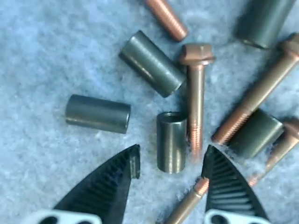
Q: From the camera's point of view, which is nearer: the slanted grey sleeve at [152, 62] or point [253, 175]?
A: That's the slanted grey sleeve at [152, 62].
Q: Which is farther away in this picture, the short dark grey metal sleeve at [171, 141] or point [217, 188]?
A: It's the short dark grey metal sleeve at [171, 141].
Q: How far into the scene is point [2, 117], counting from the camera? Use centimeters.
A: It's roughly 13 centimeters from the lens.
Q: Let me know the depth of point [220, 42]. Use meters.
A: Depth: 0.12 meters.
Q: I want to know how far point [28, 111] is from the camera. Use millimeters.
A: 129 millimeters.
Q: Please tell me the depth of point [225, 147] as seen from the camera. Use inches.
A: Looks like 5 inches.
